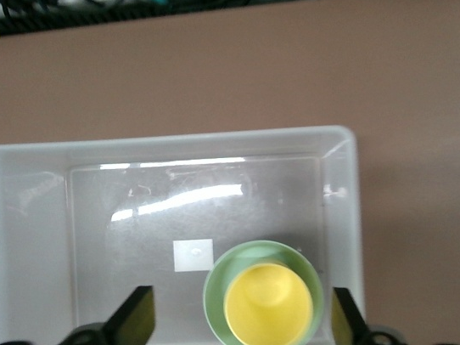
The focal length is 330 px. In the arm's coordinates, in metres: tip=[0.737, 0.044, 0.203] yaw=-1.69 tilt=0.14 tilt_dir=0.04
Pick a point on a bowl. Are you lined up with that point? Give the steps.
Bowl: at (214, 285)
Where the gripper would land: (257, 257)
Error right in the picture ≈ -0.043 m
Error up in the picture ≈ -0.027 m
Picture right, in the arm's axes = (cos(yaw), sin(yaw)) = (cos(-1.69), sin(-1.69)) = (-0.119, -0.993)
Picture up, in the arm's axes = (-sin(yaw), cos(yaw)) = (0.993, -0.119)
Move = error right · picture right + error up · picture up = -0.043 · (-0.119, -0.993) + (-0.027) · (0.993, -0.119) = (-0.022, 0.046) m
Goal = tip + move = (0.737, 0.044) + (-0.022, 0.046) = (0.715, 0.090) m
Length of the move = √((-0.022)² + 0.046²) = 0.051 m
Lined up (within 0.02 m)? 0.051 ≥ 0.02, so no
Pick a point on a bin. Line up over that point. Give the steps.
Bin: at (39, 233)
Where the gripper would land: (257, 257)
Error right in the picture ≈ -0.226 m
Error up in the picture ≈ 0.025 m
Picture right, in the arm's axes = (cos(yaw), sin(yaw)) = (cos(-1.69), sin(-1.69)) = (-0.119, -0.993)
Picture up, in the arm's axes = (-sin(yaw), cos(yaw)) = (0.993, -0.119)
Move = error right · picture right + error up · picture up = -0.226 · (-0.119, -0.993) + 0.025 · (0.993, -0.119) = (0.052, 0.221) m
Goal = tip + move = (0.737, 0.044) + (0.052, 0.221) = (0.789, 0.265) m
Length of the move = √(0.052² + 0.221²) = 0.227 m
Lined up to begin with (within 0.02 m)? 0.227 ≥ 0.02, so no
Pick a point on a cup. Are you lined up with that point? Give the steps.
Cup: at (269, 308)
Where the gripper would land: (257, 257)
Error right in the picture ≈ 0.011 m
Error up in the picture ≈ -0.050 m
Picture right, in the arm's axes = (cos(yaw), sin(yaw)) = (cos(-1.69), sin(-1.69)) = (-0.119, -0.993)
Picture up, in the arm's axes = (-sin(yaw), cos(yaw)) = (0.993, -0.119)
Move = error right · picture right + error up · picture up = 0.011 · (-0.119, -0.993) + (-0.050) · (0.993, -0.119) = (-0.051, -0.005) m
Goal = tip + move = (0.737, 0.044) + (-0.051, -0.005) = (0.686, 0.039) m
Length of the move = √((-0.051)² + (-0.005)²) = 0.051 m
Lined up (within 0.02 m)? 0.051 ≥ 0.02, so no
